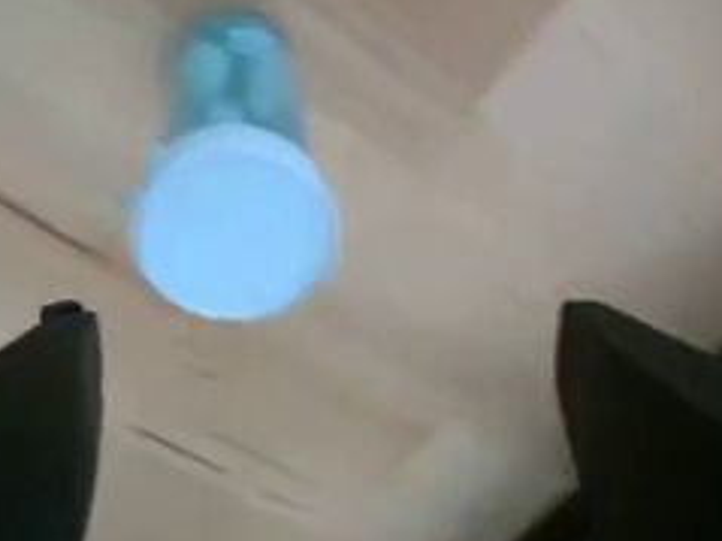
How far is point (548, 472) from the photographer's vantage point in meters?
0.24

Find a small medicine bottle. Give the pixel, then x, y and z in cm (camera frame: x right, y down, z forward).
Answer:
(240, 219), at (-1.6, -0.7, 12.7)

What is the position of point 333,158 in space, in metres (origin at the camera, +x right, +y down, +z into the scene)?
(-0.006, -0.022, 0.193)

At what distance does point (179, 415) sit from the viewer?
0.736 feet

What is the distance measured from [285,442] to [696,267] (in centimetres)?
9.7

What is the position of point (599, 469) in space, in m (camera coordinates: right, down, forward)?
(0.023, 0.019, 0.101)

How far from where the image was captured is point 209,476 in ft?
0.77

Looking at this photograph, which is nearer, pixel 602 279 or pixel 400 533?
pixel 602 279

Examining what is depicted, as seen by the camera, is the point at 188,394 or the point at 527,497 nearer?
the point at 188,394

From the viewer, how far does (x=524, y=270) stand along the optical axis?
210 mm

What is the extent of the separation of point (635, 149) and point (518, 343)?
4.9 centimetres

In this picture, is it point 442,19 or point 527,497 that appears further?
point 527,497

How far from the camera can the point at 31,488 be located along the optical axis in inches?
3.21

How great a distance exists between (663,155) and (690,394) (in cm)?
12.1

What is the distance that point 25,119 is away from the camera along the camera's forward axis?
0.602 feet

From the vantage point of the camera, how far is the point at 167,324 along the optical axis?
8.30 inches

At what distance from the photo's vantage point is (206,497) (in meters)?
0.24

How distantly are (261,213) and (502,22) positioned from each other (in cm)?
7.7
